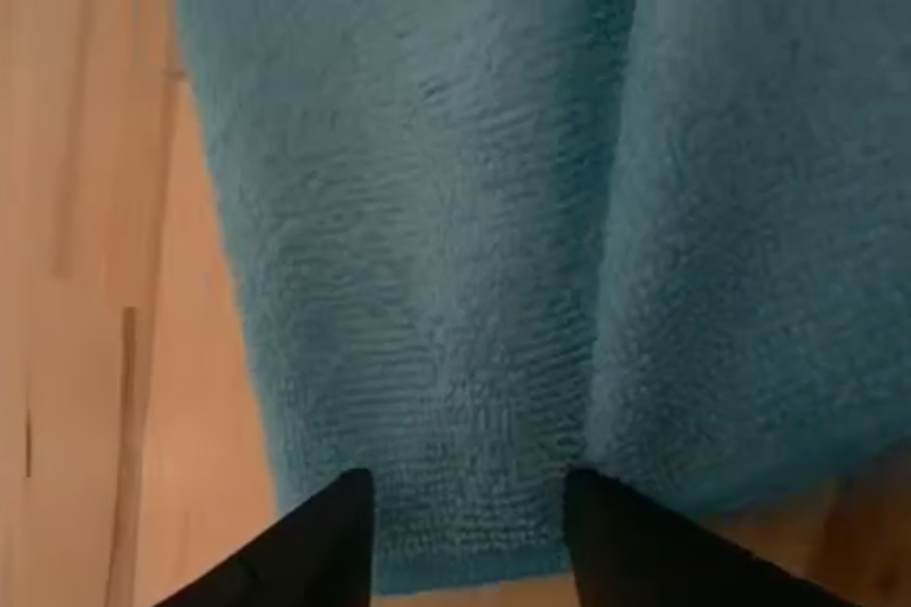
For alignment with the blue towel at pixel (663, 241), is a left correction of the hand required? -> No.
